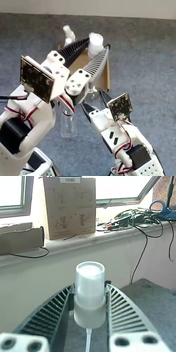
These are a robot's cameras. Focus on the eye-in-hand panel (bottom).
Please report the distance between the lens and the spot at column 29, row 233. 0.403 meters
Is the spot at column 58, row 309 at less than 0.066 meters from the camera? nope
